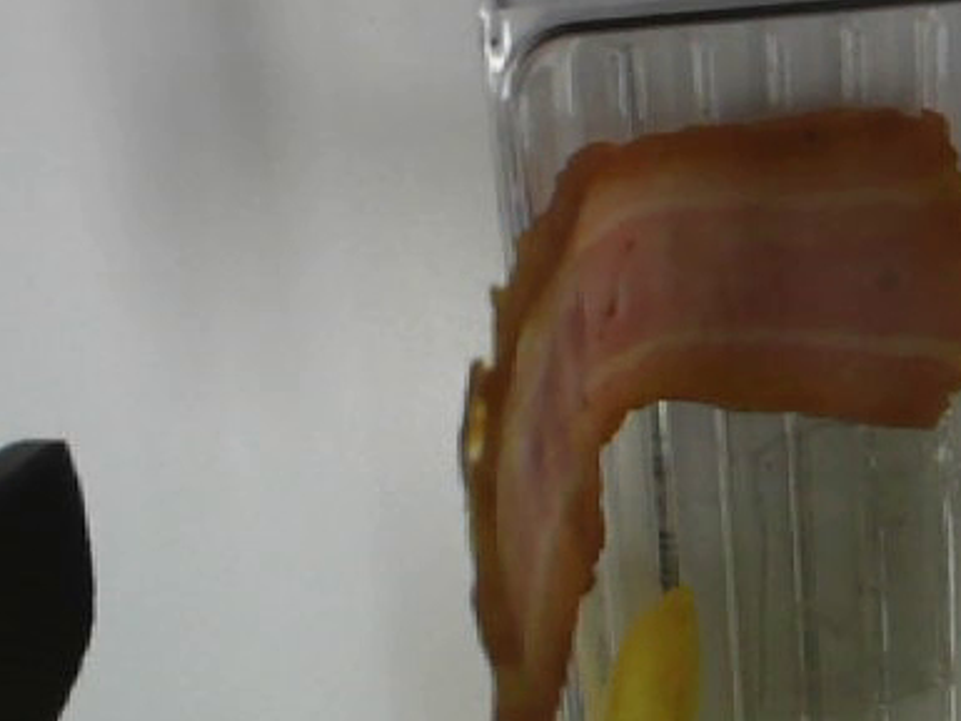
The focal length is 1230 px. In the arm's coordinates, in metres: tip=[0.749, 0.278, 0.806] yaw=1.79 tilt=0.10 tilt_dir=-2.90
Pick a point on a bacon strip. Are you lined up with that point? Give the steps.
Bacon strip: at (797, 263)
Spot straight below the gripper: (571, 443)
Error right in the picture ~ 0.035 m
Error up in the picture ~ 0.005 m
Picture right, in the arm's axes = (cos(yaw), sin(yaw)) = (cos(1.79), sin(1.79)) = (-0.217, 0.976)
Picture up, in the arm's axes = (-sin(yaw), cos(yaw)) = (-0.976, -0.217)
Move = error right * picture right + error up * picture up = 0.035 * (-0.217, 0.976) + 0.005 * (-0.976, -0.217) = (-0.012, 0.033) m
Goal = tip + move = (0.749, 0.278) + (-0.012, 0.033) = (0.737, 0.311) m
Length of the move = sqrt((-0.012)**2 + 0.033**2) = 0.035 m
Lined up (within 0.02 m)? 0.035 >= 0.02, so no
